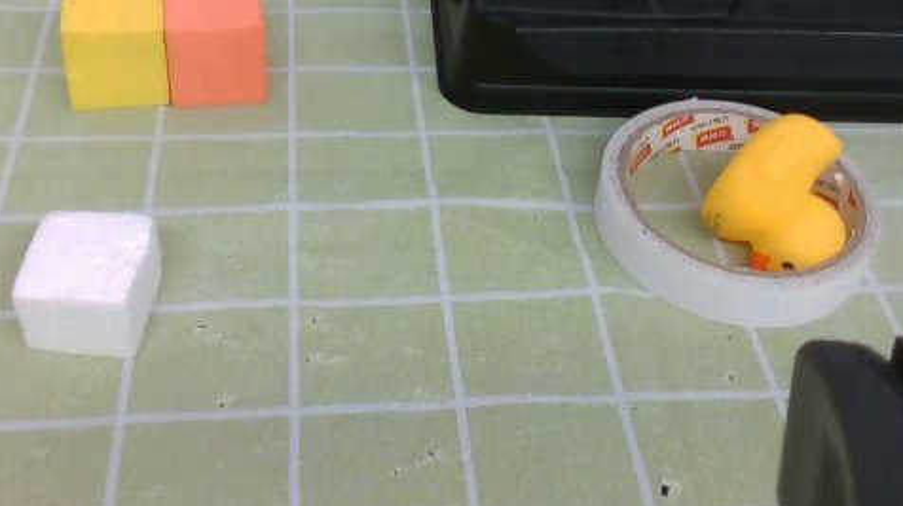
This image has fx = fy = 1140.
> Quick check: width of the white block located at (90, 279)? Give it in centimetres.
4.4
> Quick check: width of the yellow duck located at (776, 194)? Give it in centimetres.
4.5
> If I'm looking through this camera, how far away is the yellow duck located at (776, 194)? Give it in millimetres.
388
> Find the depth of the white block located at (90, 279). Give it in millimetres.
342
